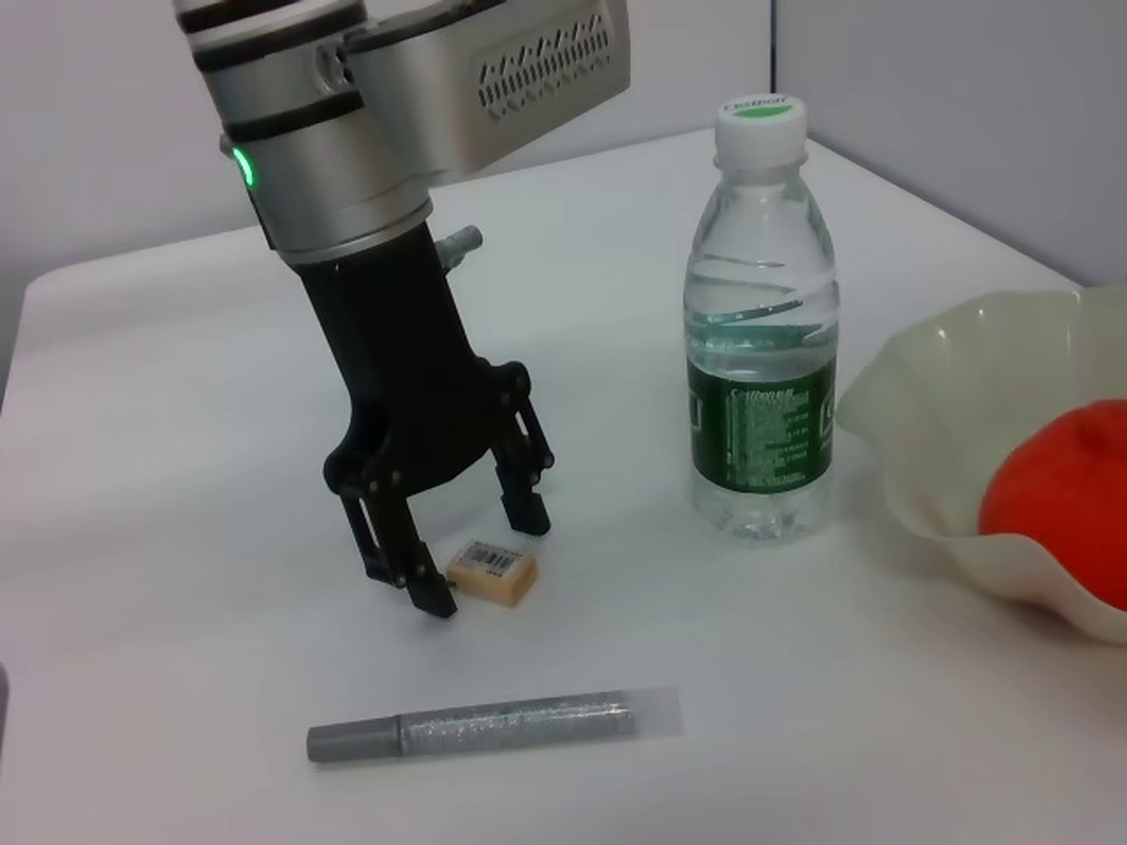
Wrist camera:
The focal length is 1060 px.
Operator: Give an estimate of the overall length of the eraser.
Options: 1.4 inches | 0.7 inches
Robot: 1.4 inches
Operator: Can you measure the desk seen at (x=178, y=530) to the eraser seen at (x=490, y=571)?
Options: 29.8 inches | 6.4 inches | 13.8 inches | 64.1 inches
Robot: 6.4 inches
Operator: What depth would a depth sensor at the camera report for the desk?
Options: 76.4 inches | 10.0 inches | 19.7 inches | 38.8 inches
Robot: 19.7 inches
